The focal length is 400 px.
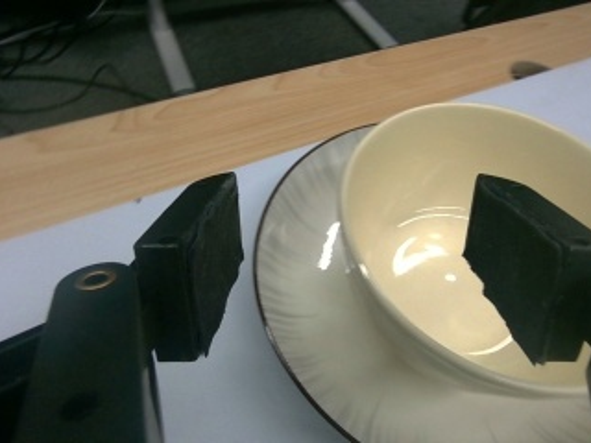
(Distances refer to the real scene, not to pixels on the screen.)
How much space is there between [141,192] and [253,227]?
84 millimetres

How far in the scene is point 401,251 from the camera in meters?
0.20

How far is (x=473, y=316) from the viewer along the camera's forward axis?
18.6cm

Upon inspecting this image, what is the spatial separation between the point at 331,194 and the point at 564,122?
203mm

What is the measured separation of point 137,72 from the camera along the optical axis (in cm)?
140.3

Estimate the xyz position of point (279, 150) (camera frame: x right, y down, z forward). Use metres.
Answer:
(-0.010, -0.050, 0.282)

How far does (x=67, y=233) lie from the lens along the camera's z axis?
215 millimetres

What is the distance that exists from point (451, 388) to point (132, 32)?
1.72m

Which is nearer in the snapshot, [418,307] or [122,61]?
[418,307]

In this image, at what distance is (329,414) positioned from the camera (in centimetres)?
13.8

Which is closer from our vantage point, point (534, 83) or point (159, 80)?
point (534, 83)

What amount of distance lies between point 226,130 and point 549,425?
25.3 cm

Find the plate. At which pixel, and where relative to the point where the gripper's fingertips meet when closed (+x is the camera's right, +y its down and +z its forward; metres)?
[307, 305], offset (-0.008, 0.043, 0.076)

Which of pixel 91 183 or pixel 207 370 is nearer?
pixel 207 370

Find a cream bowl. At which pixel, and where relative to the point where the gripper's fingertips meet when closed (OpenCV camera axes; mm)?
[436, 196], offset (58, -8, 93)

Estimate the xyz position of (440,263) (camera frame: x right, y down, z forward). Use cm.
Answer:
(7.5, 2.1, 20.0)

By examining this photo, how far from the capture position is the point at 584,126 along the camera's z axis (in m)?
0.28

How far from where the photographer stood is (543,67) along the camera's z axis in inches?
14.05

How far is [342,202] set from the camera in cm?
13.9
